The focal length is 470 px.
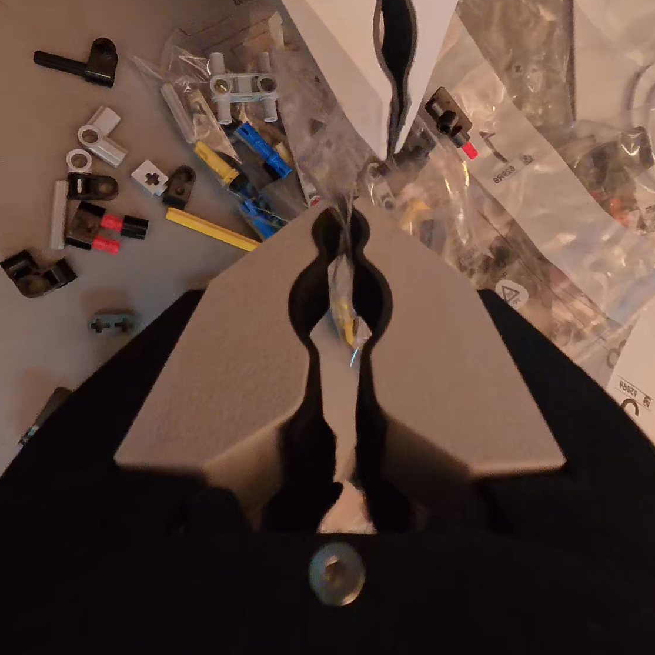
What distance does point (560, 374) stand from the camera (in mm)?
79

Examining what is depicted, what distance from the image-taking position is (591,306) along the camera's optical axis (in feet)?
0.692

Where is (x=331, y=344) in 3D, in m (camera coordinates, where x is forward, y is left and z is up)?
(0.204, -0.002, -0.004)

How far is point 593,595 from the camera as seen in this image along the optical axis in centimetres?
5.3

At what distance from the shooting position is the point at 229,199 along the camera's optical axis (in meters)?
0.181

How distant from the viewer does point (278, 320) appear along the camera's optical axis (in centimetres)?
8.9

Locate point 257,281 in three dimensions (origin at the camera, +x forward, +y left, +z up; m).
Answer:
(0.097, 0.014, 0.011)

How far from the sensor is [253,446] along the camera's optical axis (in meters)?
0.071

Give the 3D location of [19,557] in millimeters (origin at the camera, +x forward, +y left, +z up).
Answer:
(61, 35, -25)

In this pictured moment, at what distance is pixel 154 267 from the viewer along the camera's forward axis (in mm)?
174

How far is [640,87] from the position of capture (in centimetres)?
25.8

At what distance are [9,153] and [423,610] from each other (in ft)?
0.572

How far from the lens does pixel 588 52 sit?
0.245 m
